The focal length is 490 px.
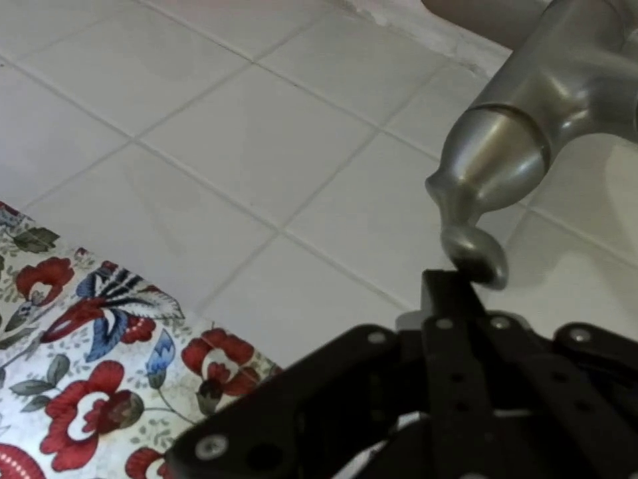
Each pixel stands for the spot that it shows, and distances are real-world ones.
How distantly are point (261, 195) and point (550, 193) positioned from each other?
0.607 ft

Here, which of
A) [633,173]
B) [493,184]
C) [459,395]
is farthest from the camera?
[633,173]

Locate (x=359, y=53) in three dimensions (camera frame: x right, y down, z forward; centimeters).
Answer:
(3.2, -14.5, 38.0)

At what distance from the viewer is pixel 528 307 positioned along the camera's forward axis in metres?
0.257

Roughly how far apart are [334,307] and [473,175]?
0.313 ft

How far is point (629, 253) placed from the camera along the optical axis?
282mm

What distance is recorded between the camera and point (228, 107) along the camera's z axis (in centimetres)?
33.1

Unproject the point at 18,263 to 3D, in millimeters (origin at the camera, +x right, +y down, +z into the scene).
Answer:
(-114, 9, 196)

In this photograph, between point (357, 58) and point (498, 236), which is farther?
point (357, 58)

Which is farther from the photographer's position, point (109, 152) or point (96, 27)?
point (96, 27)

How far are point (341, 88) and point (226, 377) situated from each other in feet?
0.847

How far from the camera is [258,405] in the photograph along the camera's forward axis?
97 mm

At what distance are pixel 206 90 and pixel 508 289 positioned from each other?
23.5 cm

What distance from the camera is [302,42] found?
15.00 inches

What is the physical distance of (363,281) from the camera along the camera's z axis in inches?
10.24

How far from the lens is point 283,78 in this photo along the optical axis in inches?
13.92

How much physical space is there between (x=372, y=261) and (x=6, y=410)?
173 millimetres

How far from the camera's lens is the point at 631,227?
29.4 centimetres

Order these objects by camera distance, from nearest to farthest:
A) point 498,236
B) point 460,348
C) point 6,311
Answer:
point 460,348, point 6,311, point 498,236

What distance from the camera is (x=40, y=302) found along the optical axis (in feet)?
0.618

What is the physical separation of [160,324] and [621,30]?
313mm

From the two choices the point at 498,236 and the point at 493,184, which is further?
the point at 498,236

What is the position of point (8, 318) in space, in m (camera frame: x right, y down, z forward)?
(-0.112, 0.029, 0.187)
